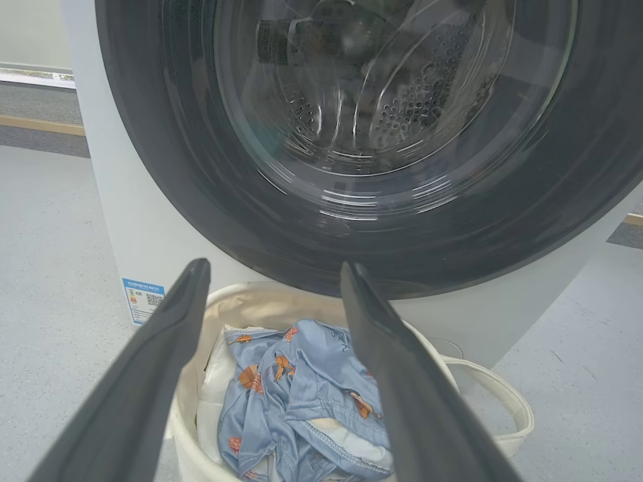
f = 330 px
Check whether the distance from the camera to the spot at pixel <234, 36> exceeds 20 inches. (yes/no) No
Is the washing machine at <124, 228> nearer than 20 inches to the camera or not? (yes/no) Yes
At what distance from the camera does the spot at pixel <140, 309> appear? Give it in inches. The spot at pixel <140, 309> has a depth from the camera of 20.2 inches.
